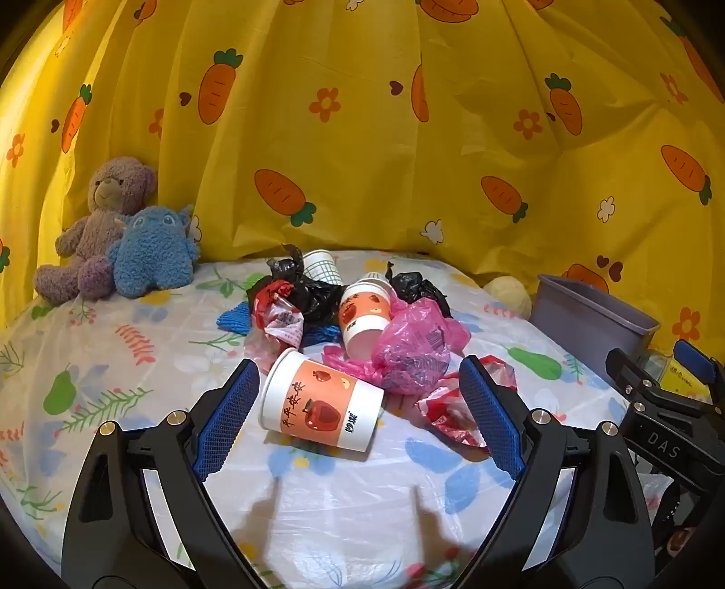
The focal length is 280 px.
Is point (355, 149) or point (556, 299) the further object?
point (355, 149)

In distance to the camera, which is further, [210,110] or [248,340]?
[210,110]

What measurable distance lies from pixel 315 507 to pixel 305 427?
59 millimetres

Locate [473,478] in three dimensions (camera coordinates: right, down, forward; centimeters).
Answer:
(8.9, 14.8, 16.3)

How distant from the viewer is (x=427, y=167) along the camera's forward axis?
51.1 centimetres

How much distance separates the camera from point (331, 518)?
13.4 cm

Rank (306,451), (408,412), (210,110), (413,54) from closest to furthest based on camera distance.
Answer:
1. (306,451)
2. (408,412)
3. (413,54)
4. (210,110)

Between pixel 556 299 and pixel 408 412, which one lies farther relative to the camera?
pixel 556 299

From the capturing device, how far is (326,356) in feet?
0.804

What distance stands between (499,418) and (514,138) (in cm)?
73.5

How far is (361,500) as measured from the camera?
14.9 cm

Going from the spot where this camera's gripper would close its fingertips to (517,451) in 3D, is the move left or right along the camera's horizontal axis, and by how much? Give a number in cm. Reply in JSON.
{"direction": "right", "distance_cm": 4.6}

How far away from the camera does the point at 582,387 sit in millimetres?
247

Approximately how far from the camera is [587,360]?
11.38 inches

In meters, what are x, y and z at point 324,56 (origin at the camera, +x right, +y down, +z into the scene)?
(-0.075, -0.510, 0.444)

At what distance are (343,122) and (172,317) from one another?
484 mm

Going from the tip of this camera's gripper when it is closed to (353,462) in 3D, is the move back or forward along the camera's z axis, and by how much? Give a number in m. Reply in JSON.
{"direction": "forward", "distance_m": 0.051}

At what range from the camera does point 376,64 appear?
40.5 cm

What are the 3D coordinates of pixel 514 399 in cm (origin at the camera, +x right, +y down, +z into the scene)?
(5.3, 3.7, 7.7)

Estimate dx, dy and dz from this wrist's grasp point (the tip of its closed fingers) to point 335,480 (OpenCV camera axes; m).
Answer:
(-0.016, 0.103, 0.034)

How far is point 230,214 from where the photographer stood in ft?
1.563

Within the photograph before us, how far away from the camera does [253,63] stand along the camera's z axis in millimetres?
354

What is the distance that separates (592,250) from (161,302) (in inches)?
36.26

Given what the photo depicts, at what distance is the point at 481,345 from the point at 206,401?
1.128 feet

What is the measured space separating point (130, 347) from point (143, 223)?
0.917 ft

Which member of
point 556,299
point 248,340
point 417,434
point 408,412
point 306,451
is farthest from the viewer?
point 556,299

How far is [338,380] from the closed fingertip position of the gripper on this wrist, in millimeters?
69
